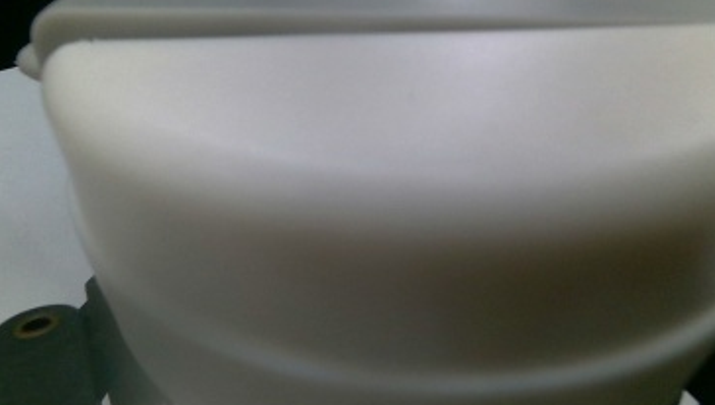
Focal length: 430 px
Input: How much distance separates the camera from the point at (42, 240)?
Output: ~0.175 m.
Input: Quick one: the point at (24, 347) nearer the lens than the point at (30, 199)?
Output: Yep.
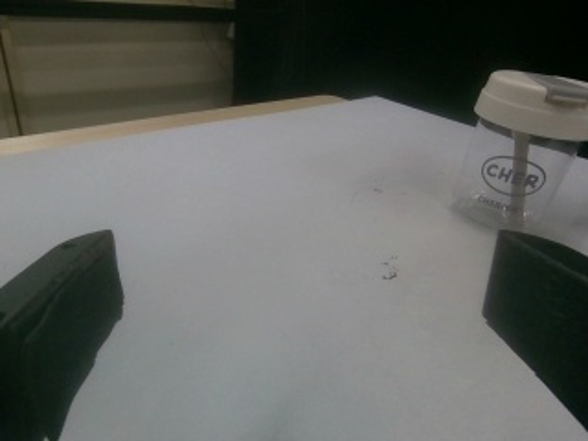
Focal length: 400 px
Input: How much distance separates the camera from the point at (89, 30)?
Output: ~1.307 m.
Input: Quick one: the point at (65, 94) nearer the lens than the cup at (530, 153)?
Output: Nope.
